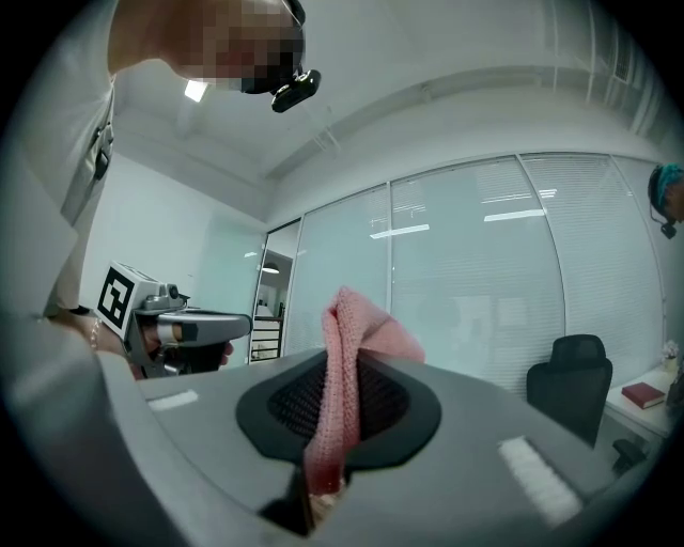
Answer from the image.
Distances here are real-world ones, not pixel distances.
distance point (352, 231) to point (353, 163):
92 cm
measured distance point (206, 197) to point (255, 225):
87 cm
closer to camera (point (196, 312) vs point (343, 121)):
point (196, 312)
est. distance point (251, 297) to point (343, 121):
289 cm
point (251, 297) depth from viewpoint:
225 cm
distance from camera to point (206, 197):
178 cm
